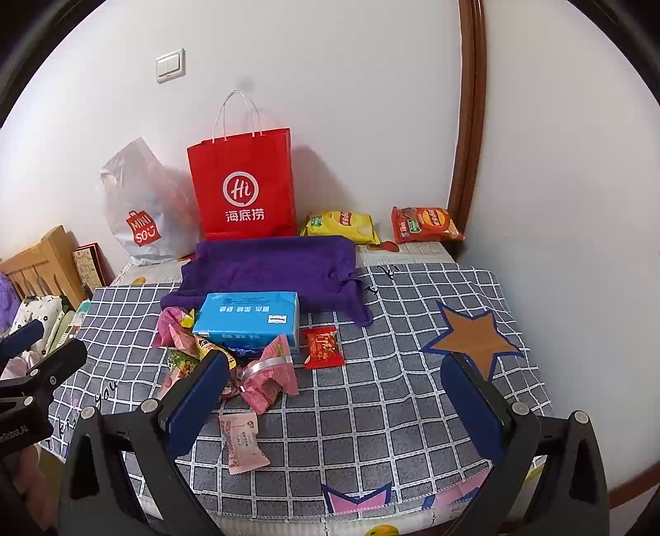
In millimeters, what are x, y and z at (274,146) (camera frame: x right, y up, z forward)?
(-125, 274, 460)

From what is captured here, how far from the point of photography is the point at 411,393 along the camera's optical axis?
0.300 m

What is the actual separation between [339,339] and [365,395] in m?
0.106

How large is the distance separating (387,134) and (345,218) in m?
0.256

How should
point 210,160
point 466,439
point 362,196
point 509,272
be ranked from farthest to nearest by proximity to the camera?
point 362,196
point 509,272
point 210,160
point 466,439

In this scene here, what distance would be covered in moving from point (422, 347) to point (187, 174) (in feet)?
2.294

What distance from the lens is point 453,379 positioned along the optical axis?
0.093 metres

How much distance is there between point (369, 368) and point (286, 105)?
0.599 metres

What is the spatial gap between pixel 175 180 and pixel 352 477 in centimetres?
77.1

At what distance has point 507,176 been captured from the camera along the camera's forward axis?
46.7cm

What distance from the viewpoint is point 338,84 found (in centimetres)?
48.1

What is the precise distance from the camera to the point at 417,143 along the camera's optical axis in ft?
1.939

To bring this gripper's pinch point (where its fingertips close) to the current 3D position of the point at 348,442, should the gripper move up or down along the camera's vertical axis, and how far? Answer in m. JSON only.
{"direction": "down", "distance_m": 0.160}

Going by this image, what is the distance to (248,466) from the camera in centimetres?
22.4

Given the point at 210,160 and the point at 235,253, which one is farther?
the point at 235,253

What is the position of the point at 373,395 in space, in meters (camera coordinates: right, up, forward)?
(0.050, -0.153, 0.311)

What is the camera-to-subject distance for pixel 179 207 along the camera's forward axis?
516mm

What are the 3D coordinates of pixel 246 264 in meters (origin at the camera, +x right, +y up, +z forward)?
(-0.198, 0.035, 0.540)

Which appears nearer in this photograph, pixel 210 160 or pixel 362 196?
pixel 210 160

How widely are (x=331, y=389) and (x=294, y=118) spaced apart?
0.592 metres

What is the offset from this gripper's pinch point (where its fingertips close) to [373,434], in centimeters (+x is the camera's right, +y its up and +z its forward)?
(4.5, -15.3, 14.0)

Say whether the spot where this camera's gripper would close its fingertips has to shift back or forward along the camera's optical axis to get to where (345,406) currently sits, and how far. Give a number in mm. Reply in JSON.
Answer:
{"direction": "forward", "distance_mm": 169}

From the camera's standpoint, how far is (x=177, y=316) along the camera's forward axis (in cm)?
33.9

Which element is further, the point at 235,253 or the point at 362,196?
the point at 362,196

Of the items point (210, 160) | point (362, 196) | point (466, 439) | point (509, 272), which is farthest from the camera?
point (362, 196)

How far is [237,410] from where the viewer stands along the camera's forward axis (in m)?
0.281

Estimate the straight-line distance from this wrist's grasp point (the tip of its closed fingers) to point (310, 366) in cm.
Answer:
23.3
